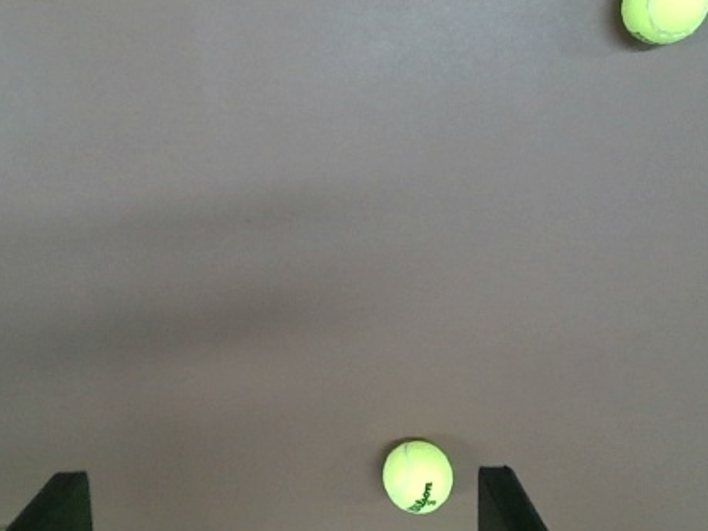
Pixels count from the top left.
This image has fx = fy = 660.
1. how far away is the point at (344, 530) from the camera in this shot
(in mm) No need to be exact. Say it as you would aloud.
Seven hundred fifteen millimetres
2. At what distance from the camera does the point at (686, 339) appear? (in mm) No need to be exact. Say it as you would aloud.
Six hundred sixty-two millimetres
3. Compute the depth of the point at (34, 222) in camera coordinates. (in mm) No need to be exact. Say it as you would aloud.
Six hundred twenty-eight millimetres
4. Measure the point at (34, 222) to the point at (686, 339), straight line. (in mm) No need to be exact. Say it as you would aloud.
Six hundred fifty-one millimetres
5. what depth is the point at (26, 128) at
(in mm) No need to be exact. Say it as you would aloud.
Six hundred five millimetres
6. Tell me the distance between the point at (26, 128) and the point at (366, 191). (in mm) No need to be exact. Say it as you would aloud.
Three hundred twenty-eight millimetres
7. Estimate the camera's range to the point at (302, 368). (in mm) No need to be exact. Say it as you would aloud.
Six hundred sixty-eight millimetres
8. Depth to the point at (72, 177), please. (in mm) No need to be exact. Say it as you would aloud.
Six hundred seventeen millimetres
